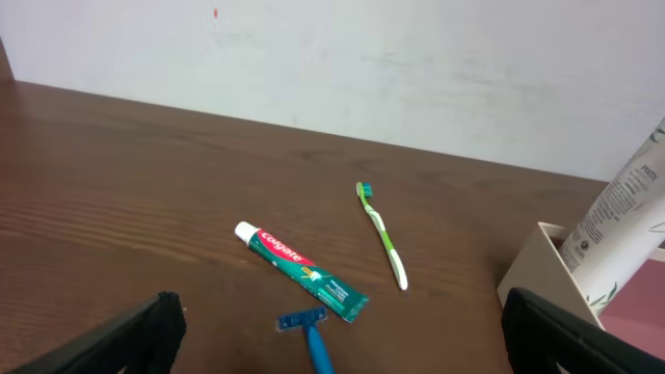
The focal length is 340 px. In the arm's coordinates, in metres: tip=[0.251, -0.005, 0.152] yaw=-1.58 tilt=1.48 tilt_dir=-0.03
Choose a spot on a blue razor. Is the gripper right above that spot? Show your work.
Blue razor: at (306, 318)
Going straight down, the gripper lands: below the image
Gap right in the image ≈ 0.007 m
Gap up in the image ≈ 0.119 m
Image right, in the arm's axes = (cos(yaw), sin(yaw)) = (cos(-1.58), sin(-1.58)) = (-0.009, -1.000)
Image up, in the arm's axes = (-sin(yaw), cos(yaw)) = (1.000, -0.009)
Move = gap right × image right + gap up × image up = 0.007 × (-0.009, -1.000) + 0.119 × (1.000, -0.009) = (0.119, -0.008) m
New position = tip + move = (0.251, -0.005) + (0.119, -0.008) = (0.370, -0.013) m
Distance to move = √(0.119² + (-0.008)²) = 0.119 m
Lined up (within 0.02 m)? 0.119 ≥ 0.02, so no
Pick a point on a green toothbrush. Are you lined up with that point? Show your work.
Green toothbrush: at (364, 188)
Going straight down, the gripper lands: below the image
Gap right in the image ≈ 0.068 m
Gap up in the image ≈ 0.324 m
Image right, in the arm's axes = (cos(yaw), sin(yaw)) = (cos(-1.58), sin(-1.58)) = (-0.009, -1.000)
Image up, in the arm's axes = (-sin(yaw), cos(yaw)) = (1.000, -0.009)
Move = gap right × image right + gap up × image up = 0.068 × (-0.009, -1.000) + 0.324 × (1.000, -0.009) = (0.323, -0.071) m
New position = tip + move = (0.251, -0.005) + (0.323, -0.071) = (0.574, -0.076) m
Distance to move = √(0.323² + (-0.071)²) = 0.331 m
Lined up (within 0.02 m)? 0.331 ≥ 0.02, so no
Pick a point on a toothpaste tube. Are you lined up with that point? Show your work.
Toothpaste tube: at (345, 300)
Going straight down, the gripper lands: below the image
Gap right in the image ≈ 0.039 m
Gap up in the image ≈ 0.134 m
Image right, in the arm's axes = (cos(yaw), sin(yaw)) = (cos(-1.58), sin(-1.58)) = (-0.009, -1.000)
Image up, in the arm's axes = (-sin(yaw), cos(yaw)) = (1.000, -0.009)
Move = gap right × image right + gap up × image up = 0.039 × (-0.009, -1.000) + 0.134 × (1.000, -0.009) = (0.134, -0.040) m
New position = tip + move = (0.251, -0.005) + (0.134, -0.040) = (0.385, -0.045) m
Distance to move = √(0.134² + (-0.040)²) = 0.140 m
Lined up (within 0.02 m)? 0.140 ≥ 0.02, so no
